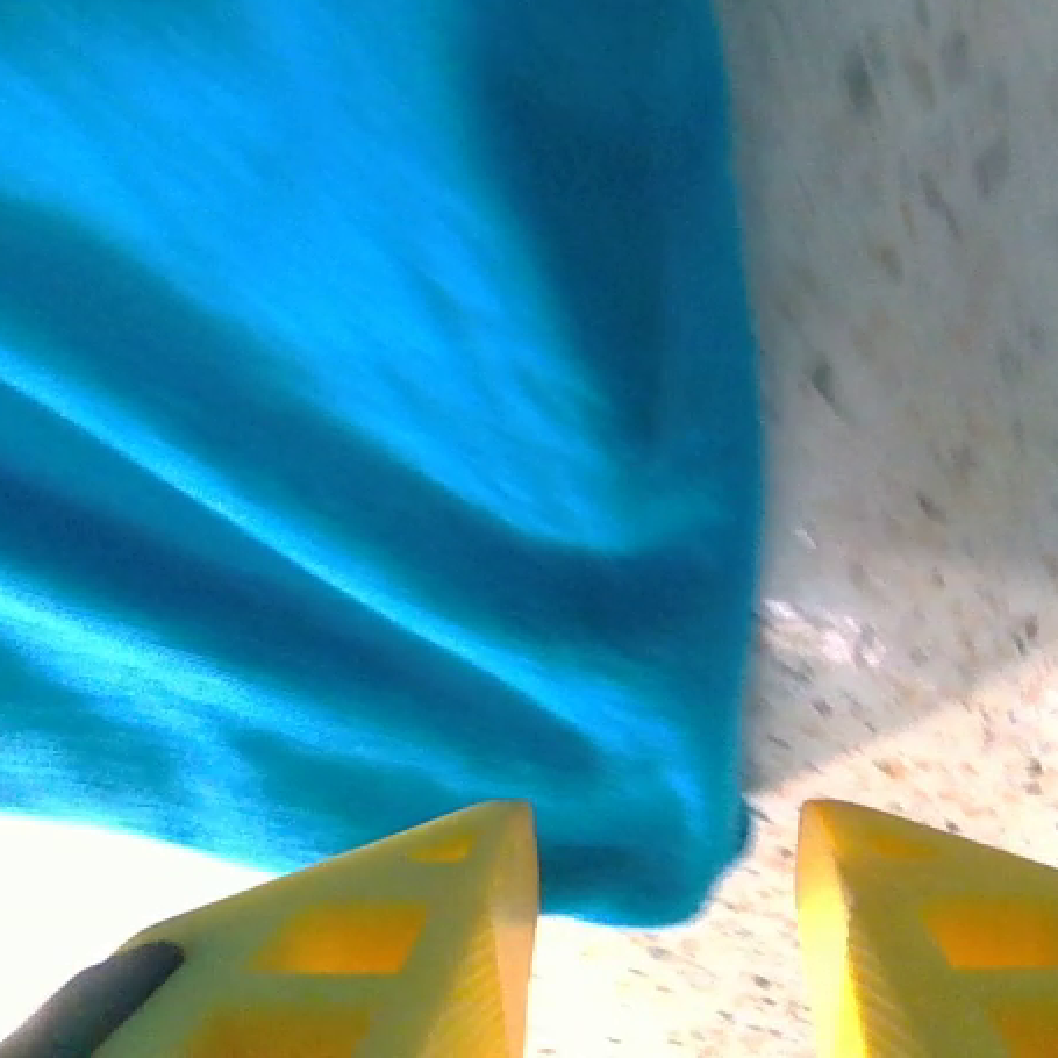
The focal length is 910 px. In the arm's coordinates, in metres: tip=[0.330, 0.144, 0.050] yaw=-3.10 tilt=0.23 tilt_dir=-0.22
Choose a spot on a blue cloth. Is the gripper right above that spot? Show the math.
Blue cloth: pixel (331, 373)
Spot straight below the gripper: (712, 690)
Gap right in the picture ≈ -0.044 m
Gap up in the picture ≈ 0.042 m
Picture right, in the arm's axes = (cos(yaw), sin(yaw)) = (cos(-3.10), sin(-3.10)) = (-0.999, -0.042)
Picture up, in the arm's axes = (-sin(yaw), cos(yaw)) = (0.042, -0.999)
Move = gap right * picture right + gap up * picture up = -0.044 * (-0.999, -0.042) + 0.042 * (0.042, -0.999) = (0.046, -0.040) m
Target = tip + move = (0.330, 0.144) + (0.046, -0.040) = (0.376, 0.104) m
Length of the move = sqrt(0.046^2 + (-0.040)^2) = 0.061 m
Lined up (within 0.02 m)? 0.061 >= 0.02, so no
